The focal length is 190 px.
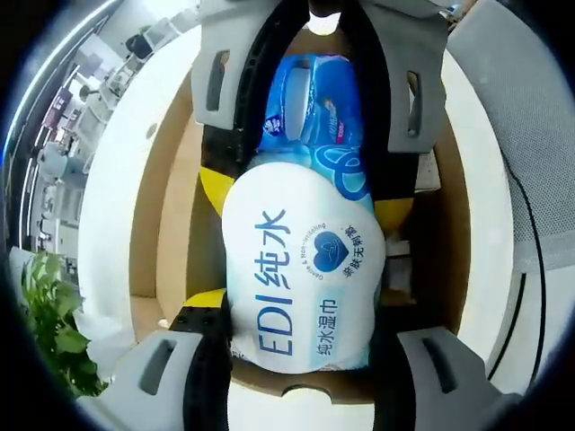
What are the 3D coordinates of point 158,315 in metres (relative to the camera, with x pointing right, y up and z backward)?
(-0.143, -0.111, -0.137)

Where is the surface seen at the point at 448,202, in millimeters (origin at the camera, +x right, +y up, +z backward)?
(90, 4, -86)

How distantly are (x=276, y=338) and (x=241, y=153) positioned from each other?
3.44 inches

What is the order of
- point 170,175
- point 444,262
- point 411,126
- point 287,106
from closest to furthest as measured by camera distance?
point 411,126
point 444,262
point 287,106
point 170,175

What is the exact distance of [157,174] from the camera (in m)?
0.20

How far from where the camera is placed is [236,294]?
0.08 metres

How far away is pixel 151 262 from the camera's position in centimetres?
18.5

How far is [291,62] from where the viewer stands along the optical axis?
0.500ft

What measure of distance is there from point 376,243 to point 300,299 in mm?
41

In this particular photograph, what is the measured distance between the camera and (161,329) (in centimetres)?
11.6

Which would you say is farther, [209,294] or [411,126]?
[209,294]

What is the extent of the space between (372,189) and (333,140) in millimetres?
64

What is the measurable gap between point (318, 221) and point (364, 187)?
28 mm

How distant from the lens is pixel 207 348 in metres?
0.05

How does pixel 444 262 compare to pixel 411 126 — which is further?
pixel 444 262

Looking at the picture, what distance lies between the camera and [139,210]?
18.1 cm

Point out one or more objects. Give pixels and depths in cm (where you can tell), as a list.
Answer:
- soft white wipes pack [301, 269]: 7.7 cm
- open cardboard shoe box [162, 224]: 19.6 cm
- round white table [108, 224]
- black cable [535, 233]

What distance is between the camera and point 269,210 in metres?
0.08
